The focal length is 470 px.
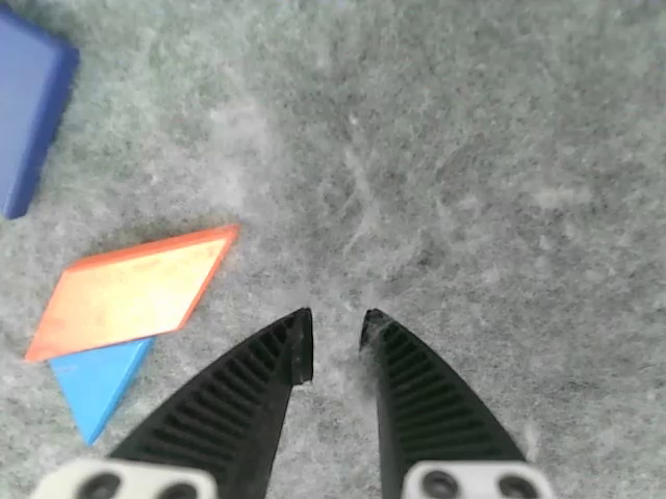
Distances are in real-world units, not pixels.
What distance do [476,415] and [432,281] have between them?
0.047 meters

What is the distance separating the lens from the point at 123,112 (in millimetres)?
122

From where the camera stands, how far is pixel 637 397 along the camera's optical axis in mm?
142

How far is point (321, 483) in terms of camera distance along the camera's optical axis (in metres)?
0.158

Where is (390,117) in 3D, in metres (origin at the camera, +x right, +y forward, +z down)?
(0.012, 0.119, -0.034)

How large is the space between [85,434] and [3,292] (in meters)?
0.050

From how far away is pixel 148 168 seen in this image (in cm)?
12.6

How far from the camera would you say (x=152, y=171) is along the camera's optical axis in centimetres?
12.6

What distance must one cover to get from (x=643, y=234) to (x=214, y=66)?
0.395ft

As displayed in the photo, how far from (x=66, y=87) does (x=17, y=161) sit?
0.022 meters

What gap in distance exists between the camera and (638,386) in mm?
141

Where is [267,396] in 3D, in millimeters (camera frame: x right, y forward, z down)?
(-16, 97, 30)

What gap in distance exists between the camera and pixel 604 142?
0.120 m

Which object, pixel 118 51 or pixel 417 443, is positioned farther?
pixel 118 51

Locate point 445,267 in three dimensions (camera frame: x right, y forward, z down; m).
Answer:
(0.028, 0.132, 0.005)

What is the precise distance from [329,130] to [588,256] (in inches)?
3.08

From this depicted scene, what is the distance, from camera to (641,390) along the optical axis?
141mm

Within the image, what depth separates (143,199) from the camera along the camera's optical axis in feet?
0.423

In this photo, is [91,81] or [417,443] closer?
[417,443]

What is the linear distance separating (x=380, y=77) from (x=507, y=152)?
38 millimetres

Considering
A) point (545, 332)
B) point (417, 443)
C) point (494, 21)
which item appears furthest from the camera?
point (545, 332)

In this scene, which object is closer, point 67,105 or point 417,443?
point 417,443

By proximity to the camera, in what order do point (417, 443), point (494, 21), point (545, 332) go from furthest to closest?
point (545, 332)
point (494, 21)
point (417, 443)
